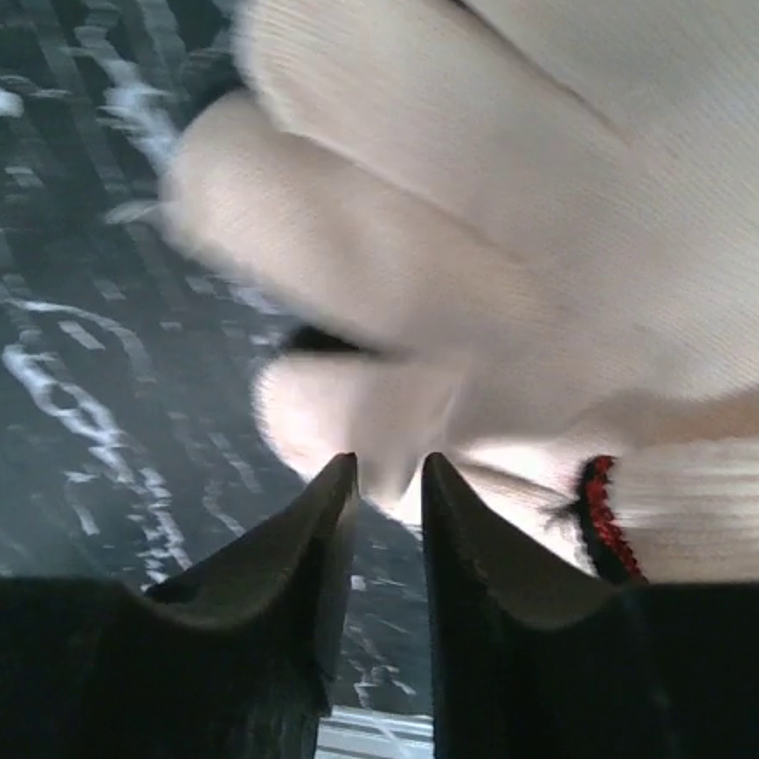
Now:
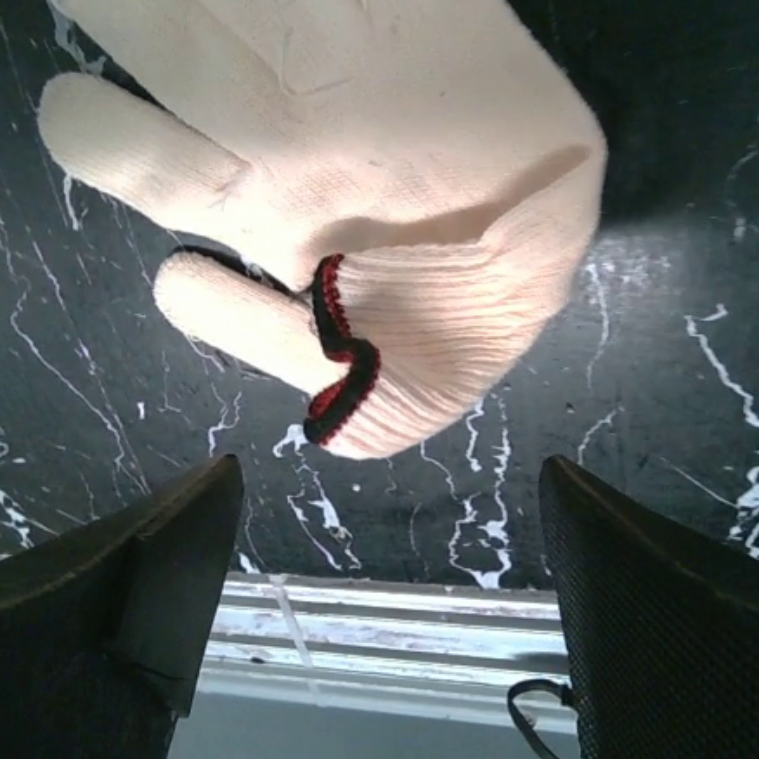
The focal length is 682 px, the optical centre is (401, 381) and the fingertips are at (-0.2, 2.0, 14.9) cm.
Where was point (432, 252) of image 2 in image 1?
[757, 454]
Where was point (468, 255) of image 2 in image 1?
out of view
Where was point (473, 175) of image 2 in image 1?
out of view
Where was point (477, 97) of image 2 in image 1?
out of view
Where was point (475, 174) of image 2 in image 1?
out of view
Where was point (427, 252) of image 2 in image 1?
[748, 454]
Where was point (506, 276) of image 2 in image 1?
out of view
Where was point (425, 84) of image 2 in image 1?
[716, 219]
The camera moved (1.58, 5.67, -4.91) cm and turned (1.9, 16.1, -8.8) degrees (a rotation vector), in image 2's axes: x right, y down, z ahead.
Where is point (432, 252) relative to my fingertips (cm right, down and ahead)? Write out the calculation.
In image 1: (757, 454)
Lens distortion: small
With the camera's turn undone = (757, 454) rotated by (-1.9, -16.1, 8.8) degrees = (526, 504)
Disparity in y = 504 - 252 = 252 px
Pixels from centre = 504 - 381 = 123 px
Depth = (focal length · move down - pixels from centre · move ahead) / disparity = (682 · 5.67 - 123 · (-4.91)) / 252 = (3866.94 - (-603.93)) / 252 = 4470.87 / 252 = 17.7 cm
Right of the camera = (x - centre x) · depth / focal length = (432 - 401) · 17.7 / 682 = 0.8 cm
Down from the camera = (y - centre y) · depth / focal length = (252 - 381) · 17.7 / 682 = -3.3 cm
From the fingertips = (right, down, depth) - fingertips = (0.8, -3.3, 17.7) - (-0.2, 2.0, 14.9) = (1.0, -5.3, 2.8) cm
If I closed now, would that point be between the fingertips? no
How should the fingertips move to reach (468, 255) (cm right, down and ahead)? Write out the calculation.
In image 1: out of view, so can't triangulate
Depth ≈ 17.4 cm
Right of the camera = (x - centre x) · depth / focal length = (468 - 401) · 17.4 / 682 = 1.7 cm
Down from the camera = (y - centre y) · depth / focal length = (255 - 381) · 17.4 / 682 = -3.2 cm
From the fingertips = (right, down, depth) - fingertips = (1.7, -3.2, 17.4) - (-0.2, 2.0, 14.9) = (1.9, -5.2, 2.5) cm
If I closed now, would that point be between the fingertips? no
